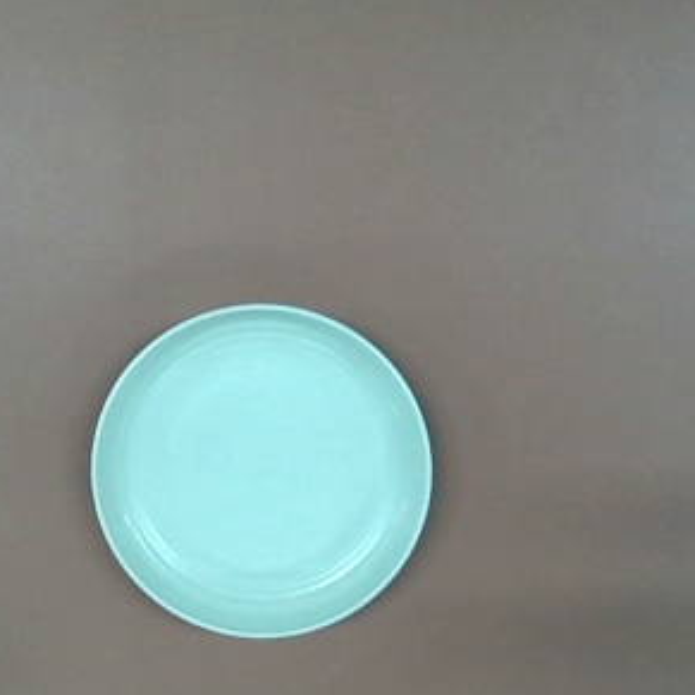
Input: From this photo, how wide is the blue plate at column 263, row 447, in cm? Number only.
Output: 19.8
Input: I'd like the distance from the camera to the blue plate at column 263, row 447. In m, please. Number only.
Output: 0.557
